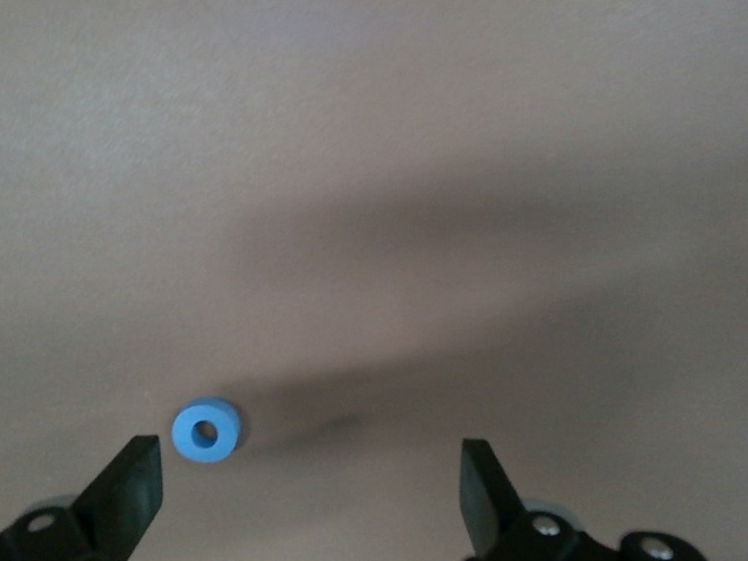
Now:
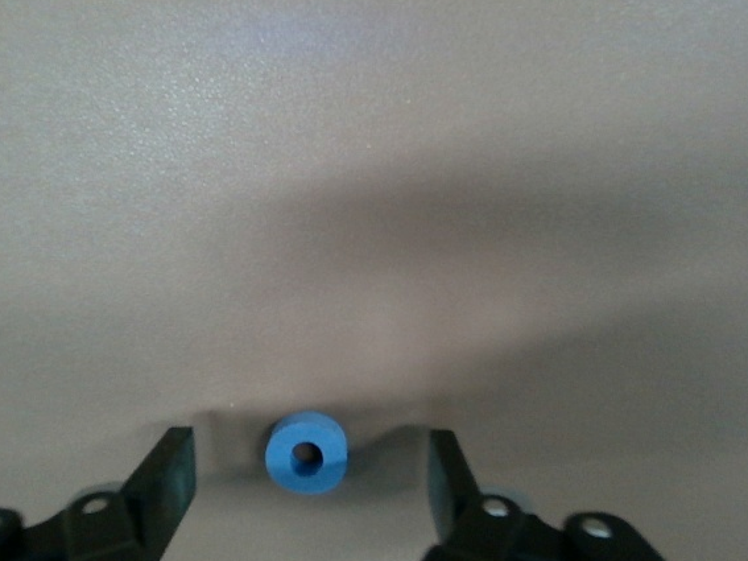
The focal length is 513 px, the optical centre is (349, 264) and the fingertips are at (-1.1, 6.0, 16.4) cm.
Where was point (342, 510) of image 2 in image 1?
[237, 473]
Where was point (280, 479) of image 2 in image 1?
[183, 450]
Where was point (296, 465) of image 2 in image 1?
[196, 438]
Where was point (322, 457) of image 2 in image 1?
[217, 433]
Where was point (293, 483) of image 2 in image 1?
[193, 453]
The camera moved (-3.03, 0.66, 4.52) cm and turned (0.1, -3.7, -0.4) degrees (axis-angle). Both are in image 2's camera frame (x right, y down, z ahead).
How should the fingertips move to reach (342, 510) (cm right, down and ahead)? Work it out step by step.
In image 1: (237, 473)
Lens distortion: small
Corrected for the turn = (237, 473) rotated by (-0.1, 3.7, 0.4) degrees = (270, 471)
Disparity in x = 270 - 342 = -72 px
Pixels from centre = 270 - 349 = -79 px
Depth = (focal length * move right - pixels from centre * move ahead) / disparity = (513 * (-3.03) - (-79) * 4.52) / (-72) = (-1554.39 - (-357.08)) / (-72) = -1197.31 / (-72) = 16.6 cm
Right of the camera = (x - centre x) * depth / focal length = (342 - 349) * 16.6 / 513 = -0.2 cm
Down from the camera = (y - centre y) * depth / focal length = (510 - 264) * 16.6 / 513 = 8.0 cm
Offset = (right, down, depth) - fingertips = (-0.2, 8.0, 16.6) - (-1.1, 6.0, 16.4) = (0.9, 2.0, 0.2) cm
Is that point where the fingertips would close? no
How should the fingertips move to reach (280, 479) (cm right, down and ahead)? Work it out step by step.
In image 1: (183, 450)
Lens distortion: small
Corrected for the turn = (183, 450) rotated by (-0.1, 3.7, 0.4) degrees = (218, 447)
Disparity in x = 218 - 280 = -62 px
Pixels from centre = 218 - 349 = -131 px
Depth = (focal length * move right - pixels from centre * move ahead) / disparity = (513 * (-3.03) - (-131) * 4.52) / (-62) = (-1554.39 - (-592.12)) / (-62) = -962.27 / (-62) = 15.5 cm
Right of the camera = (x - centre x) * depth / focal length = (280 - 349) * 15.5 / 513 = -2.1 cm
Down from the camera = (y - centre y) * depth / focal length = (479 - 264) * 15.5 / 513 = 6.5 cm
Offset = (right, down, depth) - fingertips = (-2.1, 6.5, 15.5) - (-1.1, 6.0, 16.4) = (-1.0, 0.5, -0.9) cm
Is that point where the fingertips would close? yes
